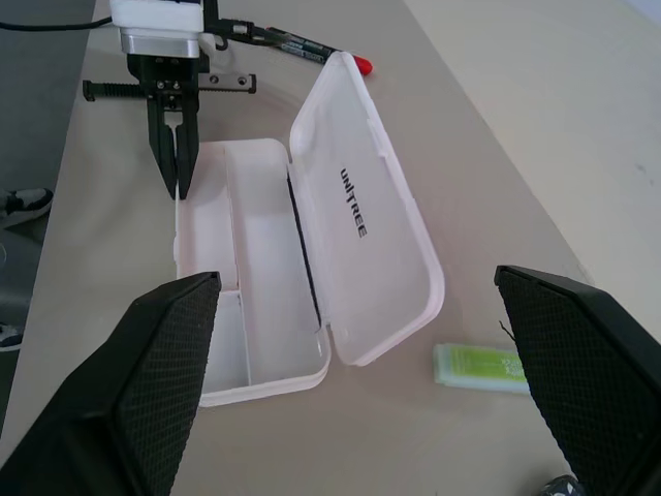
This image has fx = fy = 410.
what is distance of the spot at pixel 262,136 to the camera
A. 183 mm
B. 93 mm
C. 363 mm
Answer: C
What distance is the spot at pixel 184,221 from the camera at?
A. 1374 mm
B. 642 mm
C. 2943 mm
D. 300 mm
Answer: D
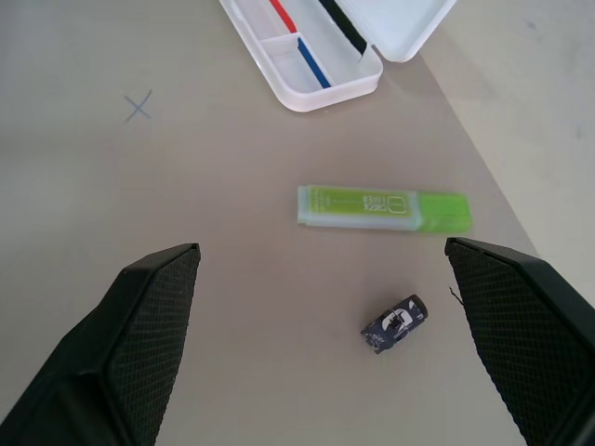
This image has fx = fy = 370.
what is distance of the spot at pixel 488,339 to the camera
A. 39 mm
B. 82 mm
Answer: B
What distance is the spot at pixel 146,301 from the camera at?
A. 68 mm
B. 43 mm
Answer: A
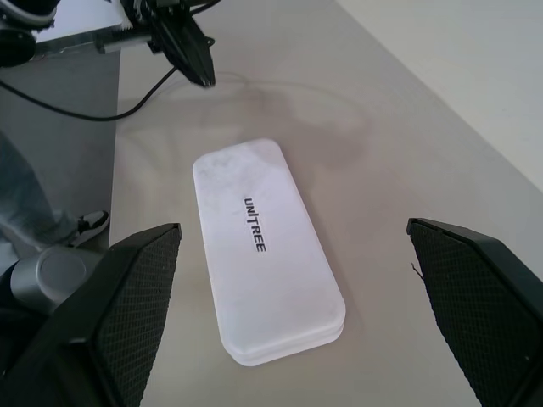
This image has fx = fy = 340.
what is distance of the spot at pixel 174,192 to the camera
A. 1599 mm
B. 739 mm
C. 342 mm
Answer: C
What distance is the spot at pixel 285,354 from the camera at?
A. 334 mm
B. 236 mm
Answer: B
